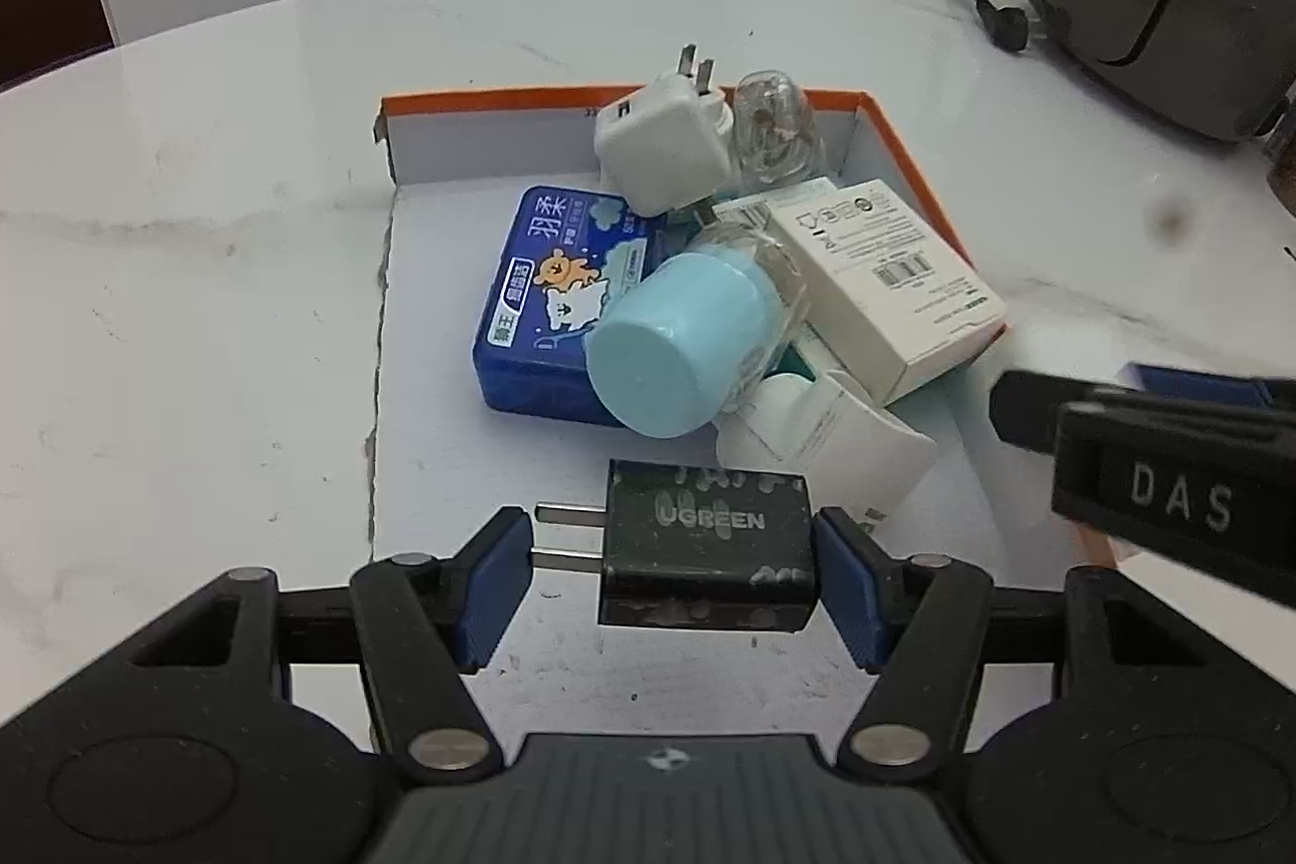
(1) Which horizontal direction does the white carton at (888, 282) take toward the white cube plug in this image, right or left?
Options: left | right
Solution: left
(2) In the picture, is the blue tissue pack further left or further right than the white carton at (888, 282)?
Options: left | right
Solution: left
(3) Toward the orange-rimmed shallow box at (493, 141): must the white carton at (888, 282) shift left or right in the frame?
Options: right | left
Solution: left
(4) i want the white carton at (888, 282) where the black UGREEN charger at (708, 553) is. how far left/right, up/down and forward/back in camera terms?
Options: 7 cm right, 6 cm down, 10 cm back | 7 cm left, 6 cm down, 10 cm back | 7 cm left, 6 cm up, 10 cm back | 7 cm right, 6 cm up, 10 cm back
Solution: 7 cm left, 6 cm down, 10 cm back
